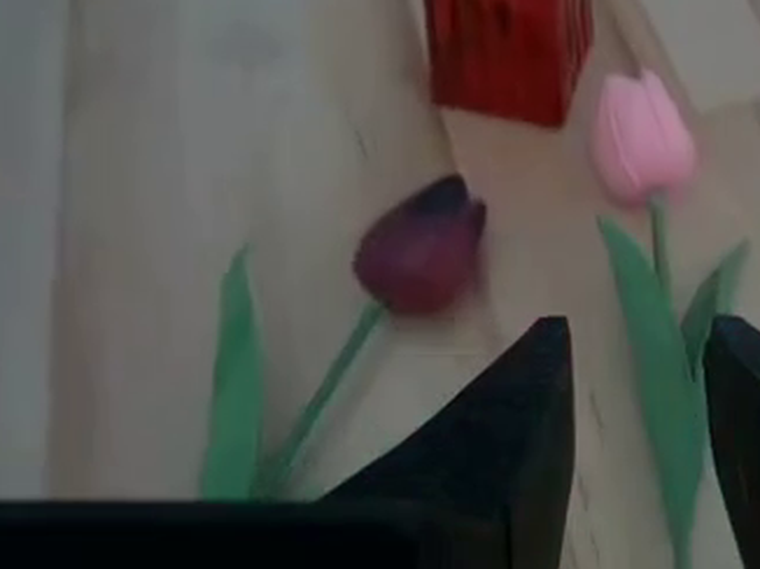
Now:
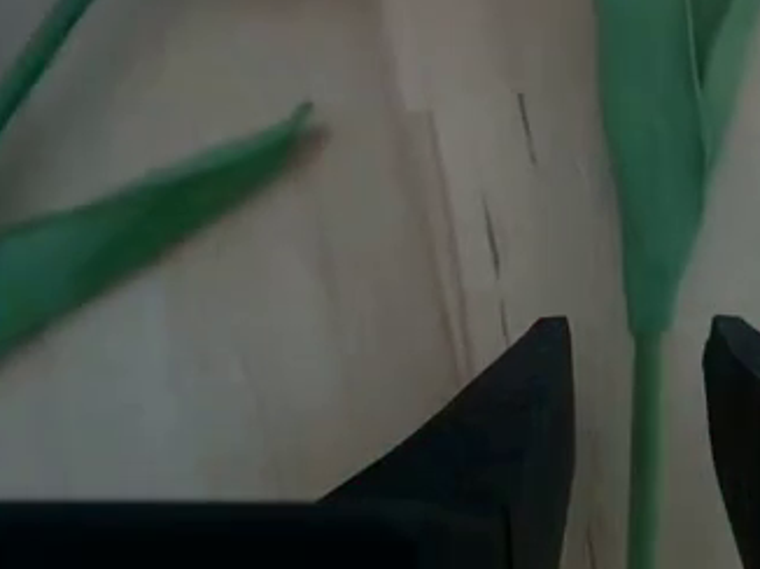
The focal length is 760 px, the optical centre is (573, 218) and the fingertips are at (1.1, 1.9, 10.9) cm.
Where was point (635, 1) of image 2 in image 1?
[650, 328]
